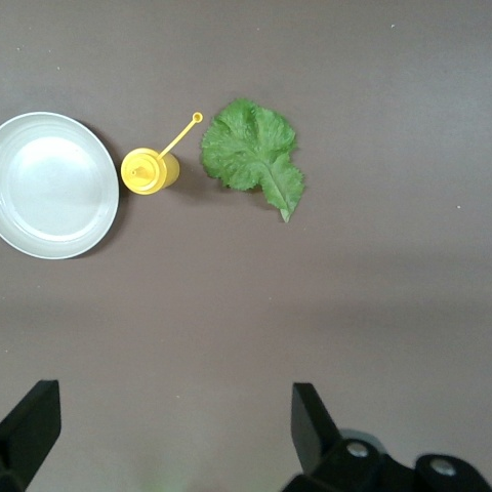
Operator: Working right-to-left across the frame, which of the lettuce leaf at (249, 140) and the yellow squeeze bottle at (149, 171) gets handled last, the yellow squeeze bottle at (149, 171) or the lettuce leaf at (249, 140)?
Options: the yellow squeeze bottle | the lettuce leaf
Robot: the yellow squeeze bottle
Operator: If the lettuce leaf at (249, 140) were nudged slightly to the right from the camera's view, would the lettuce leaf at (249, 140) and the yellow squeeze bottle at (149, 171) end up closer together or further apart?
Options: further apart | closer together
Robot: further apart
